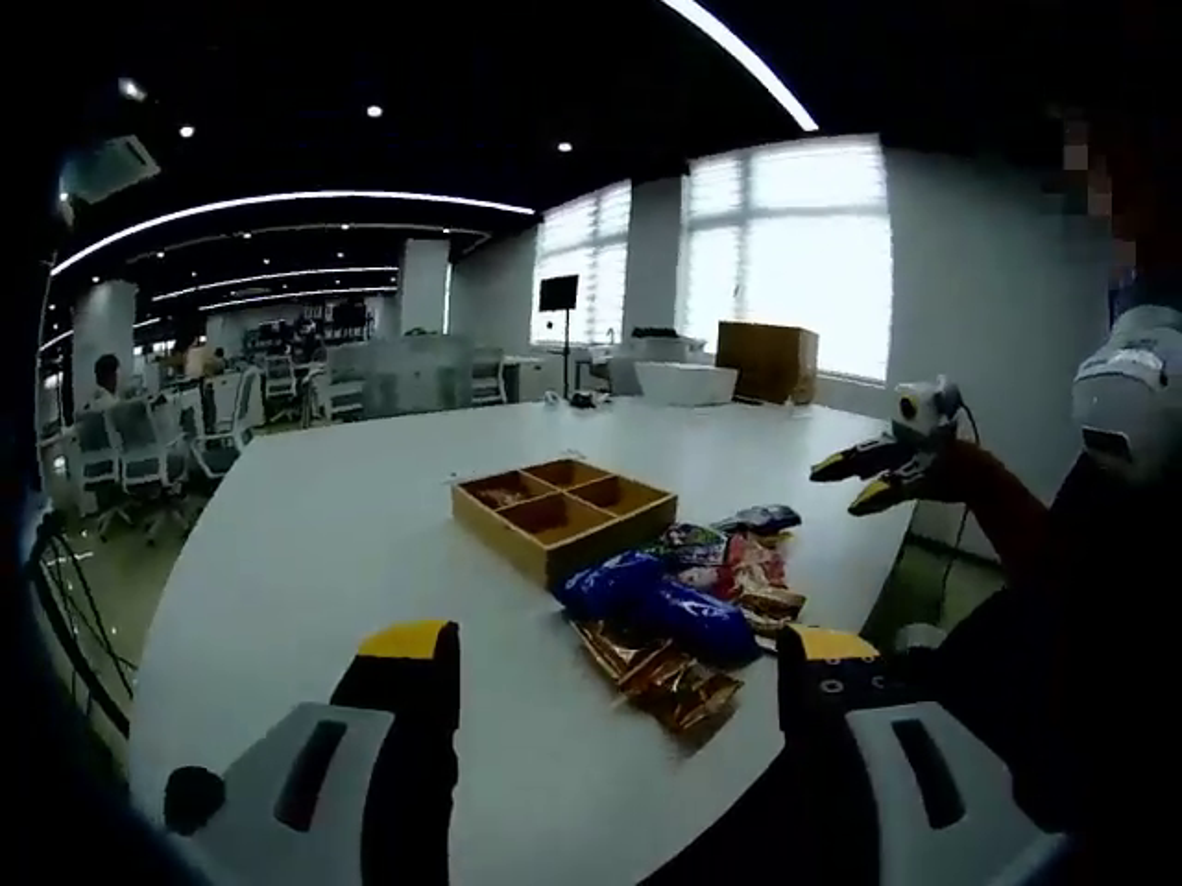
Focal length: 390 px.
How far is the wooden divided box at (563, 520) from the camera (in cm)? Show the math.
Actual size: about 23.4 cm
Edge pixels: (482, 540), (672, 494)
Apparent size = sqrt((672 - 482)^2 + (540 - 494)^2) = 195 px
Distance from the camera = focal length * actual size / apparent size = 390 * 23.4 / 195 = 46.8 cm
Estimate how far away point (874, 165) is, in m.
1.573
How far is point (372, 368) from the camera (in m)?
1.228
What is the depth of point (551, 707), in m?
0.212
